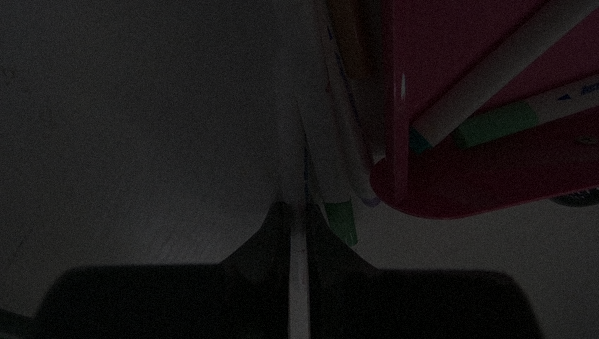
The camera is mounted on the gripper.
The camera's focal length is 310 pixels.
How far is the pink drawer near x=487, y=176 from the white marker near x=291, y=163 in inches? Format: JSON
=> {"value_in": 3.1}
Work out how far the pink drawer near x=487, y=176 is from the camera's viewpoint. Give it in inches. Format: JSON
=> {"value_in": 4.7}
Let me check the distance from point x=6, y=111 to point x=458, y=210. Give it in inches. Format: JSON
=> {"value_in": 6.9}
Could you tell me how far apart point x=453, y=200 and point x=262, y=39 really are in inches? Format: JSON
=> {"value_in": 3.6}
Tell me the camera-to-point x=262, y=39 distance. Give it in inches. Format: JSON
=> {"value_in": 4.5}
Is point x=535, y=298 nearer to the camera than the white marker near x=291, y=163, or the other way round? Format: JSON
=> {"value": "white marker near x=291, y=163"}
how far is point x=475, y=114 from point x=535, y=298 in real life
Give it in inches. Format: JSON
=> {"value_in": 6.5}
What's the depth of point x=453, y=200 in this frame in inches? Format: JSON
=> {"value_in": 4.4}
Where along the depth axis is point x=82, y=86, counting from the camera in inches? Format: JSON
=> {"value_in": 4.6}
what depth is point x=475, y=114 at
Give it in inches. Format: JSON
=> {"value_in": 5.2}
